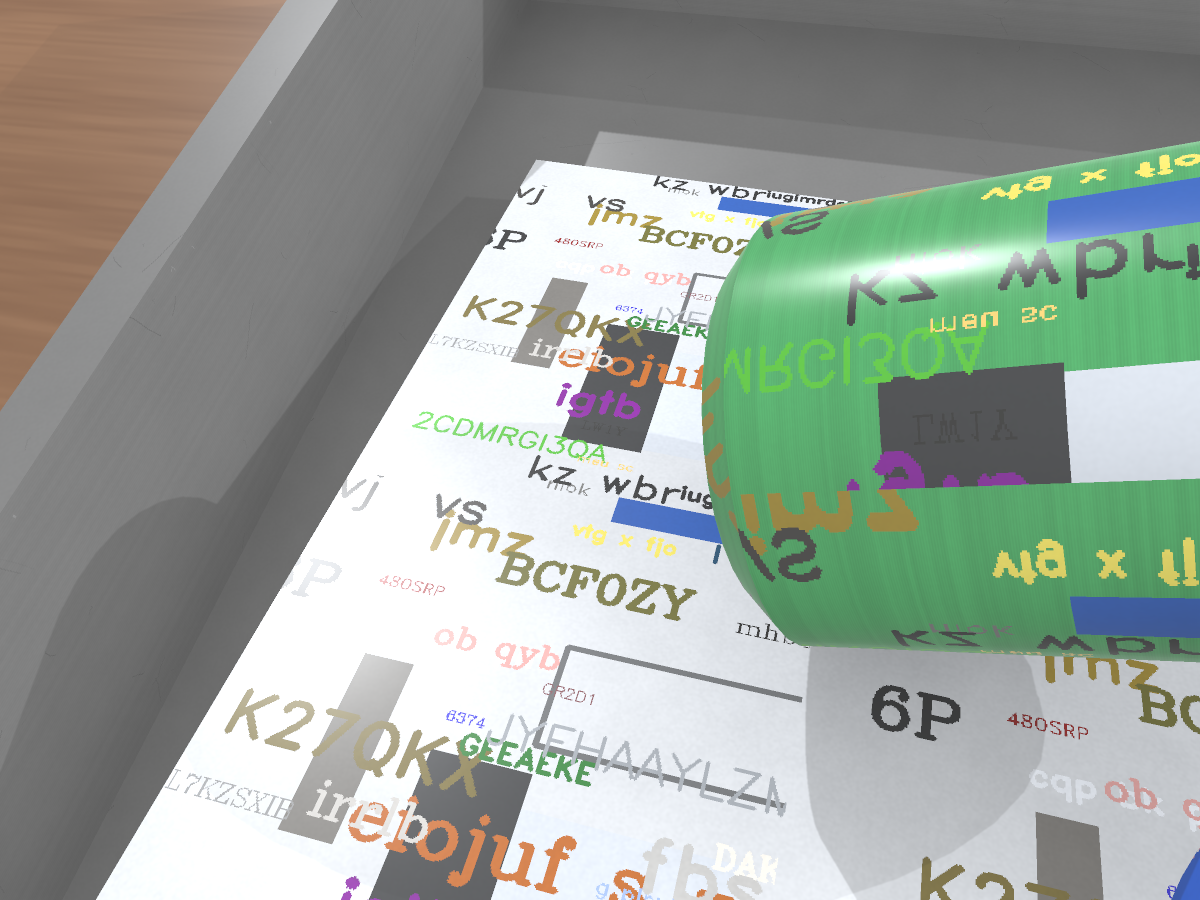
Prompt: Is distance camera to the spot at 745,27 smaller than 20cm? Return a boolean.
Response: false

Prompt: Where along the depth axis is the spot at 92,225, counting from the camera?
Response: About 32.9cm.

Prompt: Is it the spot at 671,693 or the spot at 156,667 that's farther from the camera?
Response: It's the spot at 156,667.

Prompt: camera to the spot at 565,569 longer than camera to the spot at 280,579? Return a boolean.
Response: false

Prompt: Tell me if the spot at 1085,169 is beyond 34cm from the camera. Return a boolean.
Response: false

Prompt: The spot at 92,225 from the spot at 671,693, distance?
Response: About 25.9cm.

